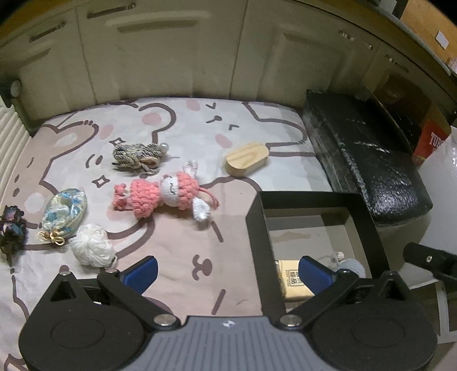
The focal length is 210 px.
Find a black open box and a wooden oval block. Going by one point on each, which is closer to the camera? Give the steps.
Black open box: at (255, 228), depth ≈ 28.5 cm
Wooden oval block: at (247, 160), depth ≈ 36.5 cm
Depths: 28.5 < 36.5
Answer: black open box
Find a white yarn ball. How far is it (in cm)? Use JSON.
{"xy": [91, 248], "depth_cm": 23.2}
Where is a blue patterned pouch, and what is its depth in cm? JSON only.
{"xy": [64, 211], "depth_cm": 27.0}
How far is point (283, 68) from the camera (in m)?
0.411
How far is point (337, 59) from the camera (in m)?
0.372
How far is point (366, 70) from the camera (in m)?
0.387
